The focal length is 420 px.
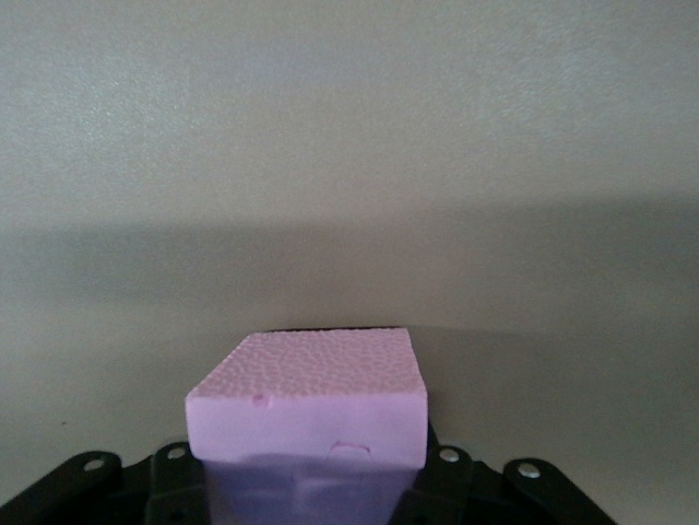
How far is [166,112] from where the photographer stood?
0.149m

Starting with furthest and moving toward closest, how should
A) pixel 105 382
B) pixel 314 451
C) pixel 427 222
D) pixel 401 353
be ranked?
1. pixel 105 382
2. pixel 427 222
3. pixel 401 353
4. pixel 314 451

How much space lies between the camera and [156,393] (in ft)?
0.576

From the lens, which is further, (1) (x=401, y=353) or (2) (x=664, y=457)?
(2) (x=664, y=457)

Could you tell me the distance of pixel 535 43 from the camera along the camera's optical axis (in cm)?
13.9

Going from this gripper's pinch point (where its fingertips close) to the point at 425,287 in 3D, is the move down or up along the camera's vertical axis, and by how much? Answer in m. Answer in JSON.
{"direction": "up", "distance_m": 0.055}

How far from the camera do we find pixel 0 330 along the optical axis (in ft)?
0.565

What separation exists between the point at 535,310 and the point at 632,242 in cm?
4.2

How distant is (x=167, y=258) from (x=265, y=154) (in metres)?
0.055

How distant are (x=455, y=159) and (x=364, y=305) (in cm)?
6.3

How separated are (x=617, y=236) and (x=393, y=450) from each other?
115mm

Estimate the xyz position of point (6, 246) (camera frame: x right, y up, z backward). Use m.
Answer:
(-0.136, 0.008, -0.164)

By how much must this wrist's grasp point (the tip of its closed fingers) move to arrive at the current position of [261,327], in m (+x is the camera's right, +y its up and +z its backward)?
(-0.026, 0.039, -0.003)

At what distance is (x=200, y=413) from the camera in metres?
0.101

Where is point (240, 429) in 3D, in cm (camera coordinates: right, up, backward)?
(-2.7, -3.8, -10.0)

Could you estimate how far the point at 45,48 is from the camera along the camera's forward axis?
0.146m

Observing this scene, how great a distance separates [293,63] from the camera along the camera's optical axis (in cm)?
14.3

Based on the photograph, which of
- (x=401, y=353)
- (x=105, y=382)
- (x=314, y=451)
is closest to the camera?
(x=314, y=451)

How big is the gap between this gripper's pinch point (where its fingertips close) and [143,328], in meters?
0.083

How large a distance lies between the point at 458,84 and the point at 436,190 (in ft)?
0.118

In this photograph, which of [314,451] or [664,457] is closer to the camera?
[314,451]

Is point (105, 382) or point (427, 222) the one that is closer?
point (427, 222)

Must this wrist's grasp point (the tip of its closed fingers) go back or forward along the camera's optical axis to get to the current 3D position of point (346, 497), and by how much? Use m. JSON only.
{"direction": "back", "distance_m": 0.062}

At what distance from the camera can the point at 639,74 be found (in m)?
0.139

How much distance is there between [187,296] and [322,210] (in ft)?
0.208

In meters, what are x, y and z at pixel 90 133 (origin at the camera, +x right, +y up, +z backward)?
(-0.095, 0.048, -0.152)

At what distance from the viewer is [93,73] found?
14.8 centimetres
